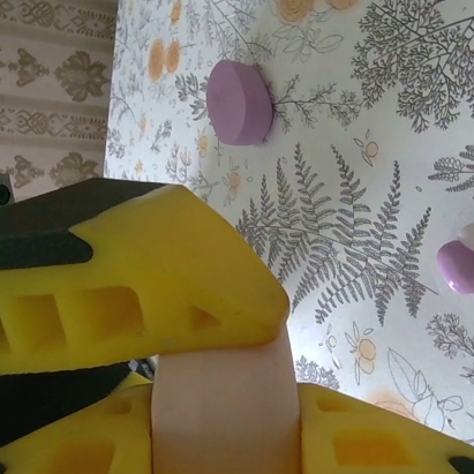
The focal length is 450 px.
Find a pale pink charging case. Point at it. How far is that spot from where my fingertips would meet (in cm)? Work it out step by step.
Where the fingertips would meet: at (225, 408), depth ≈ 9.3 cm
Pale pink charging case: at (223, 445), depth ≈ 7.0 cm
Forward = object depth - fingertip depth = 7.0 - 9.3 = -2.3 cm
Right of the fingertips ≈ -0.1 cm
Down from the fingertips ≈ -0.3 cm
Total distance = √(forward² + right² + down²) = √((-2.3)² + (-0.1)² + (-0.3)²) = 2.3 cm
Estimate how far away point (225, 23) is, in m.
0.336
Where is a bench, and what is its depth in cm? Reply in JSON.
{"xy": [401, 133], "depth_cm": 20.7}
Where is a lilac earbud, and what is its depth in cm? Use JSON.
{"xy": [463, 269], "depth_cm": 17.0}
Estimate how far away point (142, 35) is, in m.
0.481
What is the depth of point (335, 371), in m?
0.247
